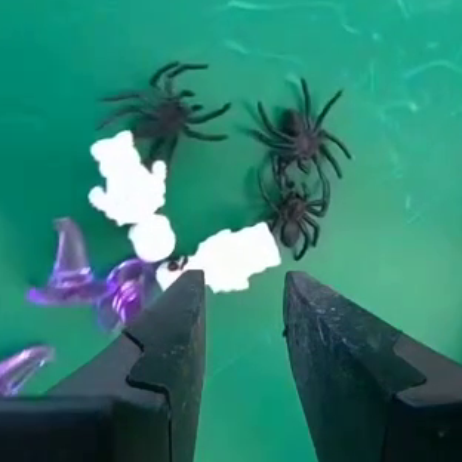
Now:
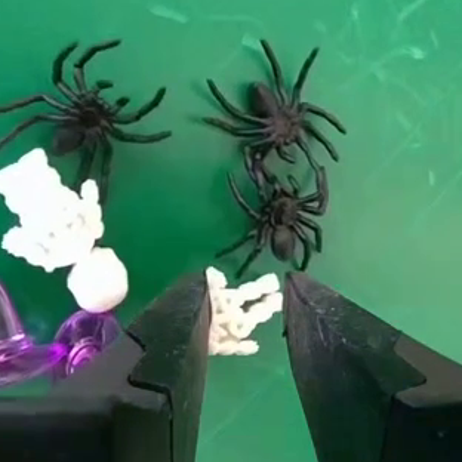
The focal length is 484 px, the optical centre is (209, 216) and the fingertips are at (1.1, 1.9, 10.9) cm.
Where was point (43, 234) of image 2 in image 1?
[122, 197]
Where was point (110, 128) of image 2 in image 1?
[183, 125]
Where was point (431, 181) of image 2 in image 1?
[407, 205]
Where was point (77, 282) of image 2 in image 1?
[136, 237]
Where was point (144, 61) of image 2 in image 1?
[213, 80]
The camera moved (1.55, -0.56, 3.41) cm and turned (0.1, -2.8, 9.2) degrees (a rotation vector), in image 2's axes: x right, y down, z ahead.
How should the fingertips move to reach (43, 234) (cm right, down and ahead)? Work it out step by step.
Match in image 1: (122, 197)
Lens distortion: small
Corrected for the turn = (122, 197) rotated by (-0.1, 2.8, -9.2) degrees = (144, 210)
Parallax in x = 144 - 43 = 101 px
Pixels from centre = 144 - 209 = -65 px
Depth = (focal length * move right - pixels from centre * move ahead) / parallax = (484 * 1.55 - (-65) * 3.41) / 101 = (750.2 - (-221.65)) / 101 = 971.85 / 101 = 9.6 cm
Right of the camera = (x - centre x) * depth / focal length = (43 - 209) * 9.6 / 484 = -3.3 cm
Down from the camera = (y - centre y) * depth / focal length = (234 - 216) * 9.6 / 484 = 0.4 cm
From the fingertips = (right, down, depth) - fingertips = (-3.3, 0.4, 9.6) - (1.1, 1.9, 10.9) = (-4.4, -1.5, -1.3) cm
Between the fingers? no
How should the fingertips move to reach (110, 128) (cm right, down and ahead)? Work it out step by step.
Match in image 1: (183, 125)
Lens distortion: small
Corrected for the turn = (183, 125) rotated by (-0.1, 2.8, -9.2) degrees = (192, 129)
Parallax in x = 192 - 110 = 82 px
Pixels from centre = 192 - 209 = -17 px
Depth = (focal length * move right - pixels from centre * move ahead) / parallax = (484 * 1.55 - (-17) * 3.41) / 82 = (750.2 - (-57.97)) / 82 = 808.17 / 82 = 9.9 cm
Right of the camera = (x - centre x) * depth / focal length = (110 - 209) * 9.9 / 484 = -2.0 cm
Down from the camera = (y - centre y) * depth / focal length = (128 - 216) * 9.9 / 484 = -1.8 cm
From the fingertips = (right, down, depth) - fingertips = (-2.0, -1.8, 9.9) - (1.1, 1.9, 10.9) = (-3.1, -3.7, -1.0) cm
Between the fingers? no
